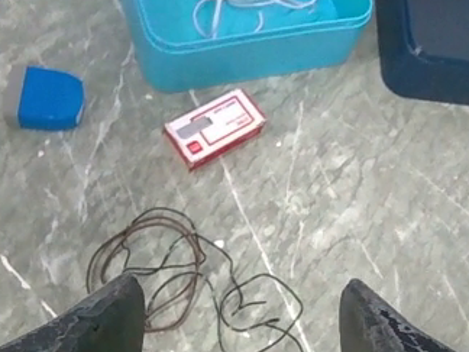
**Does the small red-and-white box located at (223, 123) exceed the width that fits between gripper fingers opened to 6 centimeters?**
no

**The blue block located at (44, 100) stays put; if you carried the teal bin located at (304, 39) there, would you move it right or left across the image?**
left

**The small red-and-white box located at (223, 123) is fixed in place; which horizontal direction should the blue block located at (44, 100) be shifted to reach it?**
right

